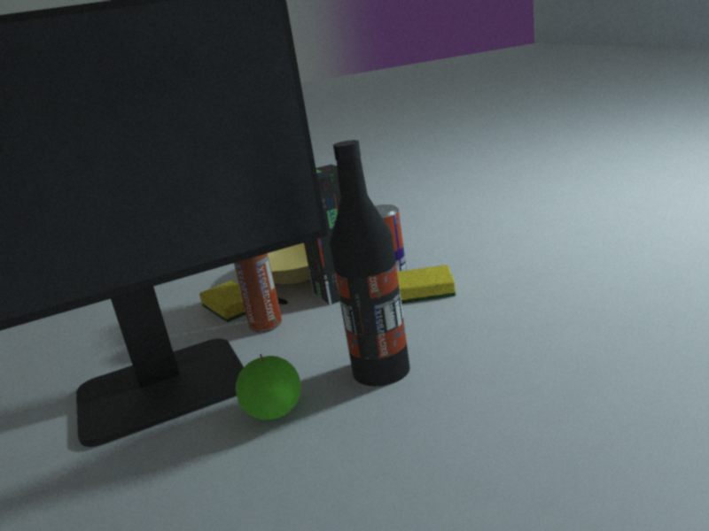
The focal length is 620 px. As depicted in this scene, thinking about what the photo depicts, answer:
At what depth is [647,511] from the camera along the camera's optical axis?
1.750 ft

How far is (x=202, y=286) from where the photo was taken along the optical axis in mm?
1184

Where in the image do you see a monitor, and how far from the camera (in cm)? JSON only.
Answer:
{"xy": [147, 179], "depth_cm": 75.7}

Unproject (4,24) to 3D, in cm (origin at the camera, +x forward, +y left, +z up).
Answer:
(65.3, 37.0, 25.6)

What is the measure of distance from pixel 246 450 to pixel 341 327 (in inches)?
11.35

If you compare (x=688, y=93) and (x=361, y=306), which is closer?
(x=361, y=306)

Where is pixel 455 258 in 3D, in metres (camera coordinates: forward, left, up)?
(1.121, -0.184, 0.012)

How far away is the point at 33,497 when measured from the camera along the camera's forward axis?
2.213ft

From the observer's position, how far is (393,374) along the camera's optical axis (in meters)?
0.771

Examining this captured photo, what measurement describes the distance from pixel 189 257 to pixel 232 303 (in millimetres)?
227

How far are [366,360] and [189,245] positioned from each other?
0.274 meters

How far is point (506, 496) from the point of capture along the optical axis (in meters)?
0.574

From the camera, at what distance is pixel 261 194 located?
82.2 centimetres

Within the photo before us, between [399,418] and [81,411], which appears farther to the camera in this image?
[81,411]

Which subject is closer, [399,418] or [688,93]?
[399,418]

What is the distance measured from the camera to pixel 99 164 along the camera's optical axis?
28.74 inches

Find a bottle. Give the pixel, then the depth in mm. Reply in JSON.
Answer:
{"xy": [367, 278], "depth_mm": 719}

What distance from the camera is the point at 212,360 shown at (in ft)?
2.892

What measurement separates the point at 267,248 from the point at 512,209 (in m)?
0.674

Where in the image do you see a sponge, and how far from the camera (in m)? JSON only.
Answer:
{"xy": [426, 284], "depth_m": 0.972}
